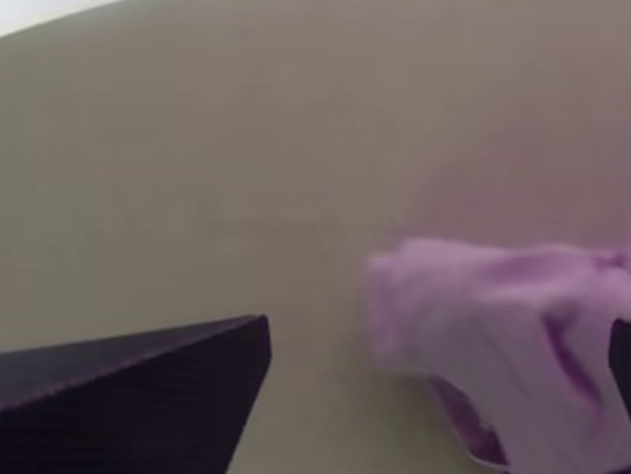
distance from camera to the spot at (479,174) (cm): 23.8
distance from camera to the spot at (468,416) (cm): 20.7
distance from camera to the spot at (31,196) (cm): 27.2
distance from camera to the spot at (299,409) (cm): 22.6
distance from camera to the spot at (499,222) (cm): 23.1
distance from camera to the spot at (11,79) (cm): 29.5
